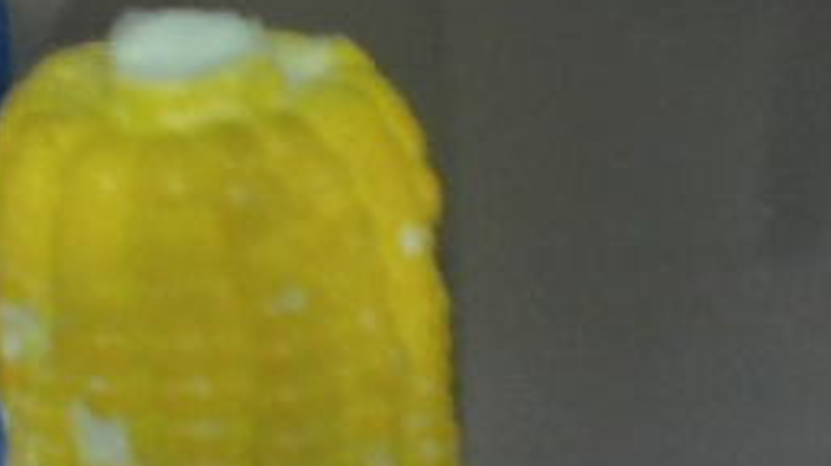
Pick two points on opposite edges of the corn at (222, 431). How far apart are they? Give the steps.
Real span: about 4.5 cm
Edges: (7, 447), (452, 416)
Span in pixels = sqrt((452 - 7)^2 + (447 - 416)^2) = 446 px
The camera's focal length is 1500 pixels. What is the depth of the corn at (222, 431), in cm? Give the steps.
Distance = focal length * real span / span in pixels = 1500 * 4.5 / 446 = 15.1 cm
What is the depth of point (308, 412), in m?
0.142
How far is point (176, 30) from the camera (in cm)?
15.0
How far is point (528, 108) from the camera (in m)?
0.185
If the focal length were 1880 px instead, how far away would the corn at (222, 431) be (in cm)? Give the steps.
Distance = focal length * real span / span in pixels = 1880 * 4.5 / 446 = 19.0 cm
